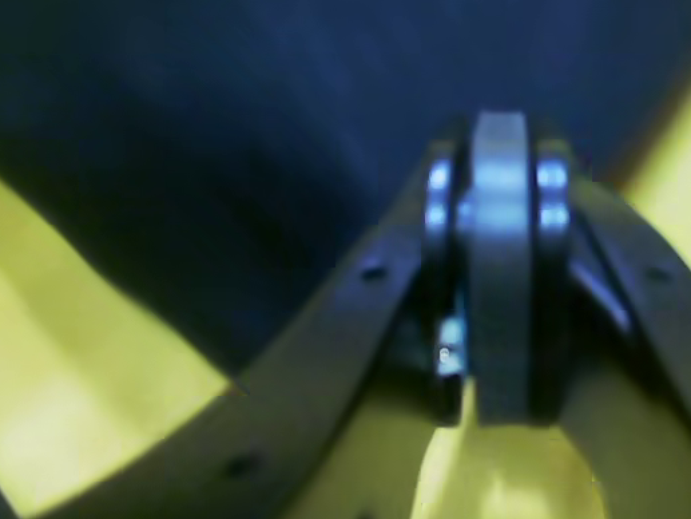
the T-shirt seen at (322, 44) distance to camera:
10.0 in.
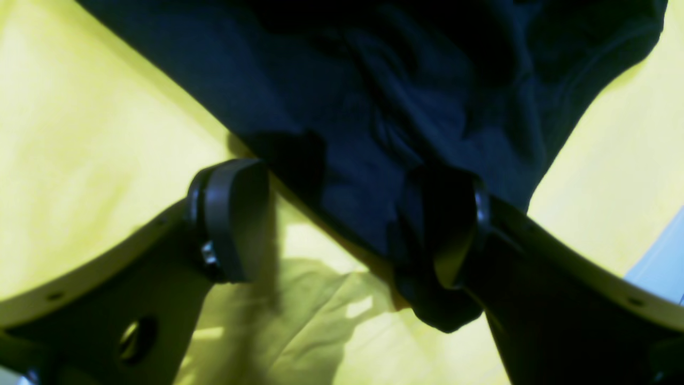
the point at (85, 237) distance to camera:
4.6 in.
